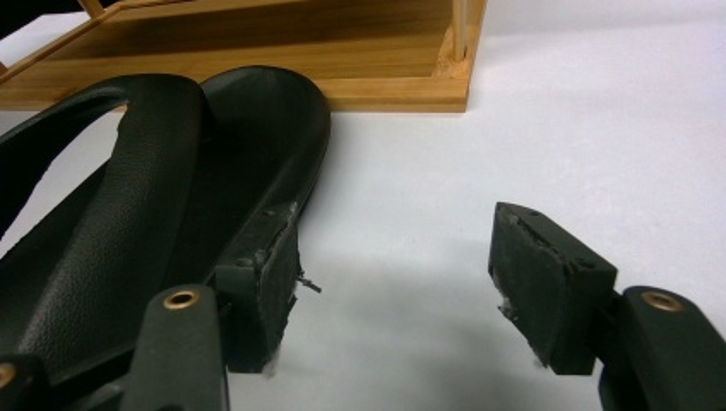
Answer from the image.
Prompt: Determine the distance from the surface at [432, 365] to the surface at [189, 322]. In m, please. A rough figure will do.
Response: Around 0.08 m, point to point.

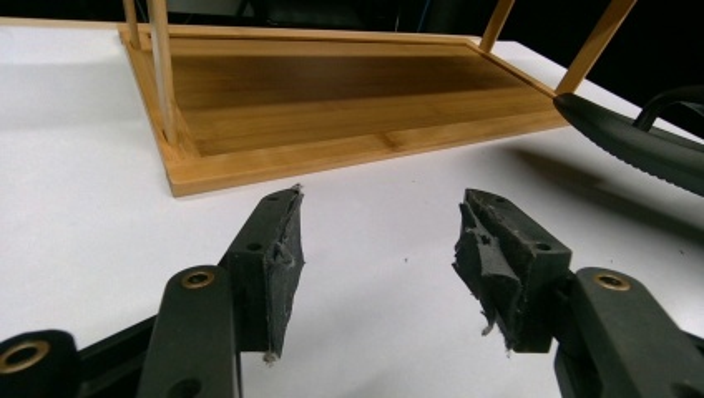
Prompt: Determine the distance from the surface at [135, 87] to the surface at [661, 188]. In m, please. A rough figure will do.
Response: Around 0.47 m, point to point.

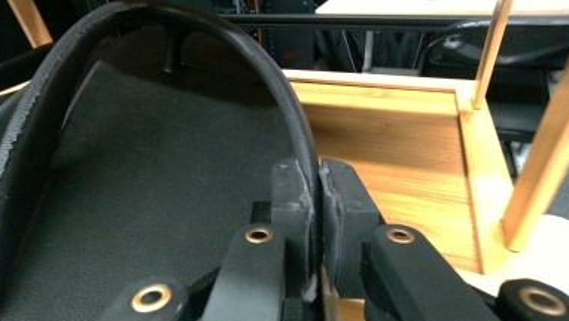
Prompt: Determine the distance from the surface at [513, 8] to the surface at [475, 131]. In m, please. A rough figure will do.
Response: Around 0.98 m, point to point.

